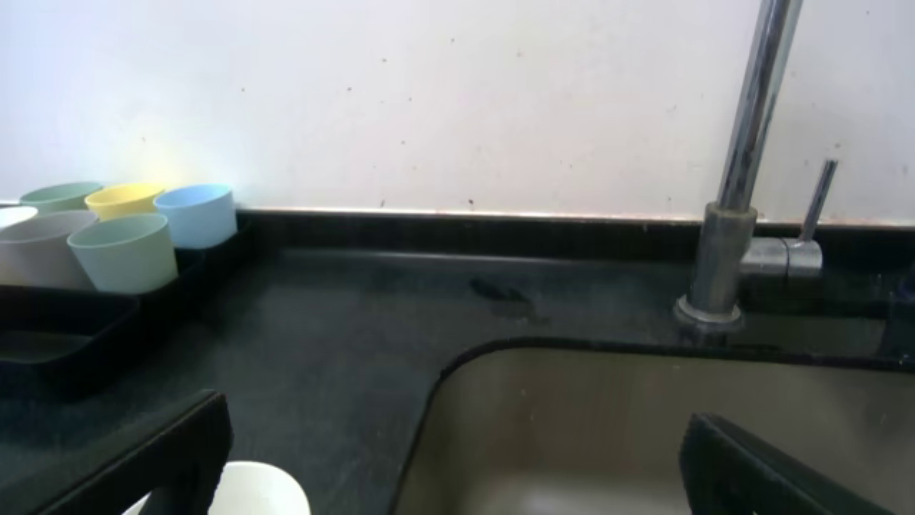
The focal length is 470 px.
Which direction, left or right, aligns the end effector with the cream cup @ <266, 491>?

Left.

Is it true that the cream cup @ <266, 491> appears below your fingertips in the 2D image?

Yes.

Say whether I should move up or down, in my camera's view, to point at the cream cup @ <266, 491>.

Down.

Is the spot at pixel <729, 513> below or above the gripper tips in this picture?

Below.

